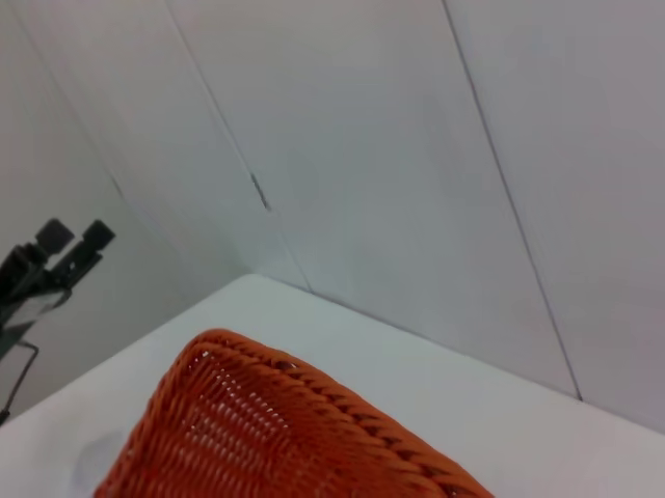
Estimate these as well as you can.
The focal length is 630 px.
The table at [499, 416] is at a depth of 17.5in.
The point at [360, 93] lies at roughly 17.1in from the camera.
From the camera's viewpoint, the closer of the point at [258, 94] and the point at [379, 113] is the point at [379, 113].
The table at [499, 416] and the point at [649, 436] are 3.9in apart.
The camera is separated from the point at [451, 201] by 16.4in.
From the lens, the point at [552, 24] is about 11.2in away.
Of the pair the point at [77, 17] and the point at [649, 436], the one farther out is the point at [77, 17].
